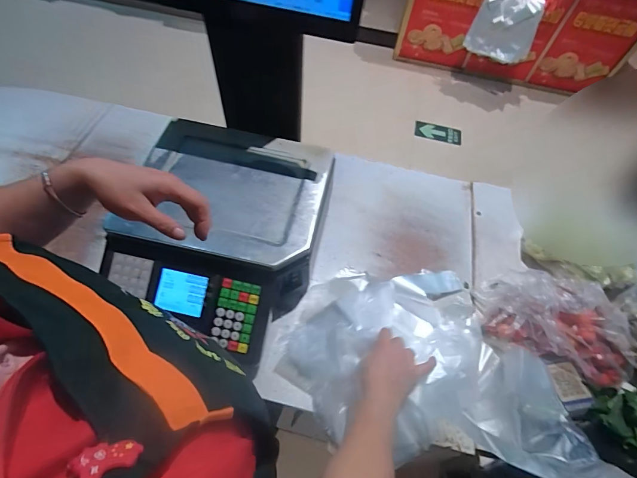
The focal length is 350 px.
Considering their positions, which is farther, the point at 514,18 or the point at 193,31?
the point at 193,31

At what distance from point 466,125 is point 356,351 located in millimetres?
1890

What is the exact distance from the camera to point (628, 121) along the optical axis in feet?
4.840

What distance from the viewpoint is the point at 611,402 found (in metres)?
0.563

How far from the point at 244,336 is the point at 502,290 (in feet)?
1.712

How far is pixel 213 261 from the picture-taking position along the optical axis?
590mm

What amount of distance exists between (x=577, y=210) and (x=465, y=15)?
1240mm

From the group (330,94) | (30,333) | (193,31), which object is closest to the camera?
(30,333)

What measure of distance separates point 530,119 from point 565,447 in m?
1.794

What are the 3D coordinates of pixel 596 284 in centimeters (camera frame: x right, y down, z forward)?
(54.8, 8.9, 69.2)

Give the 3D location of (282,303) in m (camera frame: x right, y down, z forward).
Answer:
(-0.070, 0.124, 0.677)

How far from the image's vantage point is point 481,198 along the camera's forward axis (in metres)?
0.861

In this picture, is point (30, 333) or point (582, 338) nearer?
point (30, 333)

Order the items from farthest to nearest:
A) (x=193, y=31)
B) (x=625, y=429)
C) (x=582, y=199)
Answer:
(x=193, y=31), (x=582, y=199), (x=625, y=429)

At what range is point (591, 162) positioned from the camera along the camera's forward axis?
1607 millimetres

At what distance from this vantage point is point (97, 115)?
2.959 ft

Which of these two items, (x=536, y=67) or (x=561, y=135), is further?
(x=536, y=67)

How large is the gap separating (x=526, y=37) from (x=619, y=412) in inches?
76.64

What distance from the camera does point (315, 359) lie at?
602mm

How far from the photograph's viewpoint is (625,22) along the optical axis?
5.801ft

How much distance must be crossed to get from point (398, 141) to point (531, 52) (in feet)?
2.967

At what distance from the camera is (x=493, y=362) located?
66.0 cm

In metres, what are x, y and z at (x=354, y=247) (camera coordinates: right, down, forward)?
(0.079, 0.019, 0.784)
